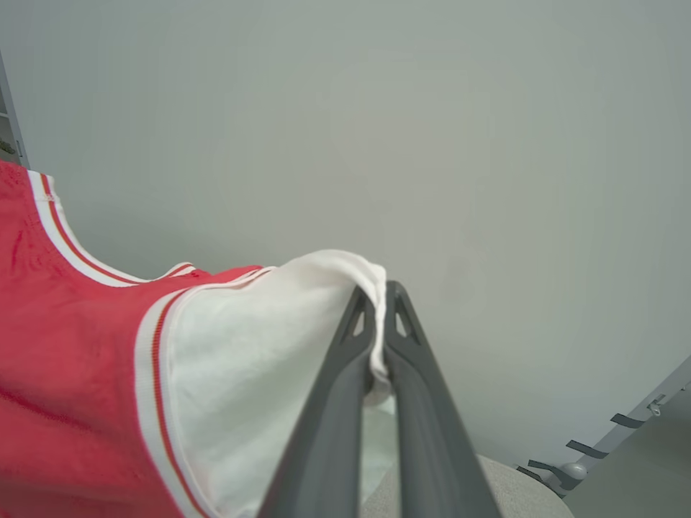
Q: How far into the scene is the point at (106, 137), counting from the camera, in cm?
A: approx. 60.4 cm
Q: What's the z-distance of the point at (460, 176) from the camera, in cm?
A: approx. 42.0 cm
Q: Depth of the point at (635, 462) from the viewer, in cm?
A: approx. 91.9 cm
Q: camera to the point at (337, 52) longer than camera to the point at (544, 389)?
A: no
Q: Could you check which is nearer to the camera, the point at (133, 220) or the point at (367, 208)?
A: the point at (367, 208)
